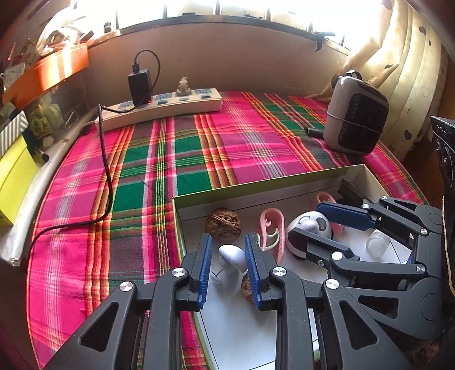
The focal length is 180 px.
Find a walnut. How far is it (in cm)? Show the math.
Pixel: (223, 225)
Endpoints: (205, 225), (241, 225)
Size in pixels = 241 − 205 = 36 px
Actual size ≈ 2.8 cm
Distance from the camera = focal length × actual size ÷ size in pixels = 180 × 2.8 ÷ 36 = 14.0 cm
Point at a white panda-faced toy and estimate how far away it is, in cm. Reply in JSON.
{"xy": [312, 221], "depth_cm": 13.8}
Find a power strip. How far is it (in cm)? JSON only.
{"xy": [202, 100], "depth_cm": 28.6}
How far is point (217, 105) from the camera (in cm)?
30.0
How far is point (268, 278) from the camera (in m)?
0.074
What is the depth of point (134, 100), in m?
0.263
